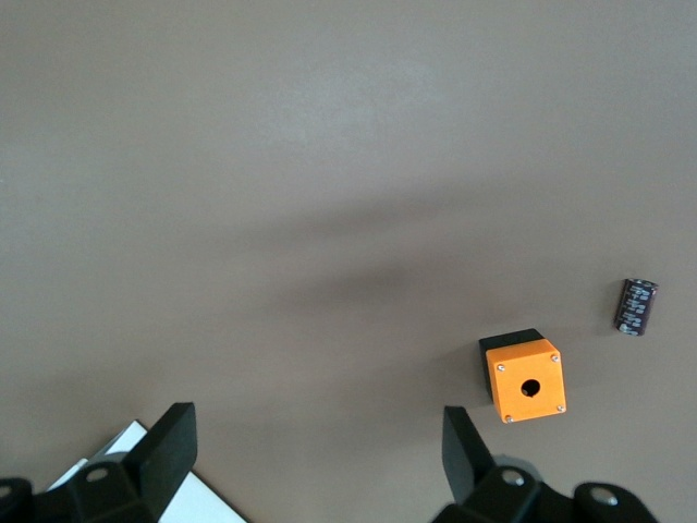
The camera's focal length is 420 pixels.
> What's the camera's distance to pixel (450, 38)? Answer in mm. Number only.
434
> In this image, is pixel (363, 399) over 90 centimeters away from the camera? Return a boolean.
False
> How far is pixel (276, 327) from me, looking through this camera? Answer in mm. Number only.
520
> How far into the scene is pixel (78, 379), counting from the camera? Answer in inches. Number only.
21.5
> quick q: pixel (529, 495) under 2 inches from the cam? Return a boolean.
False
